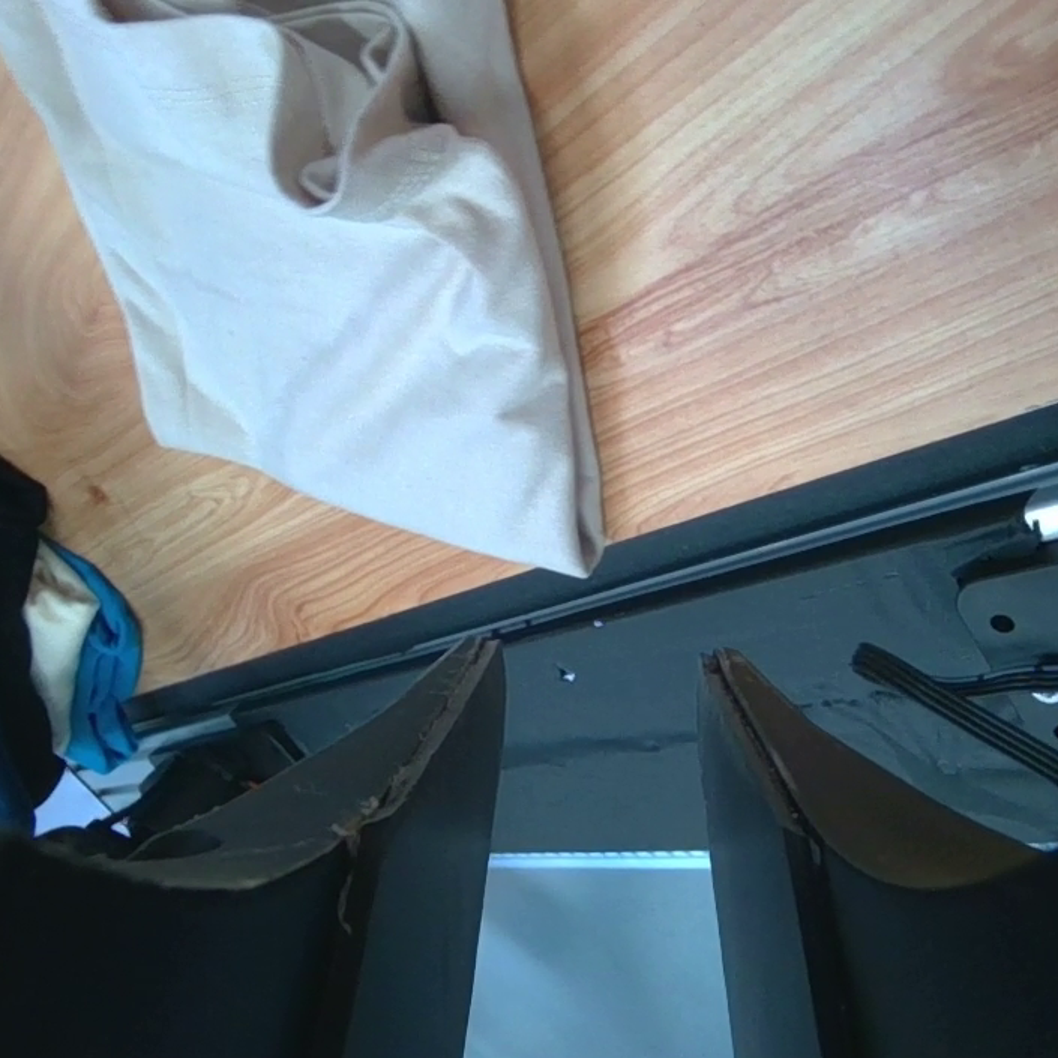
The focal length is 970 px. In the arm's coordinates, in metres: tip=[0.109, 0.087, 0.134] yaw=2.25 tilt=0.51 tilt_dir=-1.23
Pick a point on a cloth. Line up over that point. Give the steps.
Cloth: pixel (389, 324)
Spot straight below the gripper: (849, 297)
Offset right in the image: about -0.122 m
Offset up in the image: about -0.024 m
Image right, in the arm's axes = (cos(yaw), sin(yaw)) = (cos(2.25), sin(2.25)) = (-0.628, 0.778)
Image up, in the arm's axes = (-sin(yaw), cos(yaw)) = (-0.778, -0.628)
Move = offset right * image right + offset up * image up = -0.122 * (-0.628, 0.778) + (-0.024) * (-0.778, -0.628) = (0.095, -0.080) m
Target = tip + move = (0.109, 0.087) + (0.095, -0.080) = (0.204, 0.007) m
Length of the move = sqrt(0.095^2 + (-0.080)^2) = 0.124 m
Lined up before moving (within 0.02 m)? 0.124 >= 0.02, so no
